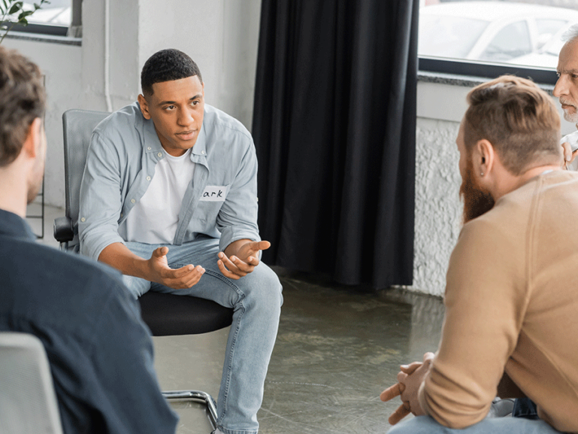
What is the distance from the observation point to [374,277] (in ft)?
12.3

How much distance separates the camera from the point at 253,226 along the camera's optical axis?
2443 mm

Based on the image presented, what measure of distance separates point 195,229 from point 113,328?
142cm

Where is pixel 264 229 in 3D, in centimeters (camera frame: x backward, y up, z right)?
(-406, -7, -13)

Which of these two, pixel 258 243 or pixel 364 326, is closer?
pixel 258 243

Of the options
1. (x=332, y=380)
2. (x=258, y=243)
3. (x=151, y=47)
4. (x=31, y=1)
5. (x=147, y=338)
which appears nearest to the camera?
(x=147, y=338)

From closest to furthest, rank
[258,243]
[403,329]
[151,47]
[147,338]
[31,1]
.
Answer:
[147,338] < [258,243] < [403,329] < [151,47] < [31,1]

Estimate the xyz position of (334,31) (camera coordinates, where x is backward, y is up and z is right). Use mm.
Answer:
(-3800, 894, 218)

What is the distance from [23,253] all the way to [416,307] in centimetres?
288

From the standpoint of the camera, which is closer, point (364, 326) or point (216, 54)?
point (364, 326)

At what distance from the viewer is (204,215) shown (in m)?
2.43

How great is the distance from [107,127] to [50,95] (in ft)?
9.63

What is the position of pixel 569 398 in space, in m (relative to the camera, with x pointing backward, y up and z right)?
(-1.32, -0.30, 0.47)

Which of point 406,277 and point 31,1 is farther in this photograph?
point 31,1

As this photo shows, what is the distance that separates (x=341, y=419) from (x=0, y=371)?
176 centimetres

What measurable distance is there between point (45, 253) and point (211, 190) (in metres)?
1.39

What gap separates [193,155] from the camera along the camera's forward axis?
2.38 metres

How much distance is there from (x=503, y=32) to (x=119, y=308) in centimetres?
313

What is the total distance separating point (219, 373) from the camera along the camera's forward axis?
290cm

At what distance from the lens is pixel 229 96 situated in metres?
4.32

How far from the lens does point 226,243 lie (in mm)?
2363

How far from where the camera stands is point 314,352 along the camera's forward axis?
312 centimetres

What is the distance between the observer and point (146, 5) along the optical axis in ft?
13.1
